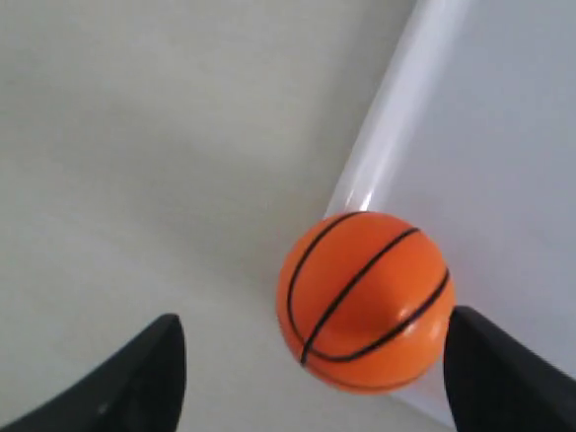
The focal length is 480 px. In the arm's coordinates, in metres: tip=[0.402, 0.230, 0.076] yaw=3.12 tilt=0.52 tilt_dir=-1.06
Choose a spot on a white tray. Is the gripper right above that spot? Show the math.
White tray: at (552, 197)
Going straight down, the gripper lands at: (339, 339)
Error right in the picture ~ 0.069 m
Error up in the picture ~ 0.048 m
Picture right, in the arm's axes = (cos(yaw), sin(yaw)) = (cos(3.12), sin(3.12)) = (-1.000, 0.022)
Picture up, in the arm's axes = (-sin(yaw), cos(yaw)) = (-0.022, -1.000)
Move = error right * picture right + error up * picture up = 0.069 * (-1.000, 0.022) + 0.048 * (-0.022, -1.000) = (-0.070, -0.046) m
Goal = tip + move = (0.402, 0.230) + (-0.070, -0.046) = (0.332, 0.184) m
Distance to move = sqrt((-0.070)**2 + (-0.046)**2) = 0.084 m
Lined up (within 0.02 m)? 0.084 >= 0.02, so no
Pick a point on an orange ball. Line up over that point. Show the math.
Orange ball: at (365, 301)
Going straight down, the gripper lands at: (339, 339)
Error right in the picture ~ 0.008 m
Error up in the picture ~ 0.011 m
Picture right, in the arm's axes = (cos(yaw), sin(yaw)) = (cos(3.12), sin(3.12)) = (-1.000, 0.022)
Picture up, in the arm's axes = (-sin(yaw), cos(yaw)) = (-0.022, -1.000)
Move = error right * picture right + error up * picture up = 0.008 * (-1.000, 0.022) + 0.011 * (-0.022, -1.000) = (-0.008, -0.011) m
Goal = tip + move = (0.402, 0.230) + (-0.008, -0.011) = (0.394, 0.219) m
Distance to move = sqrt((-0.008)**2 + (-0.011)**2) = 0.014 m
Lined up before moving (within 0.02 m)? 0.014 < 0.02, so yes
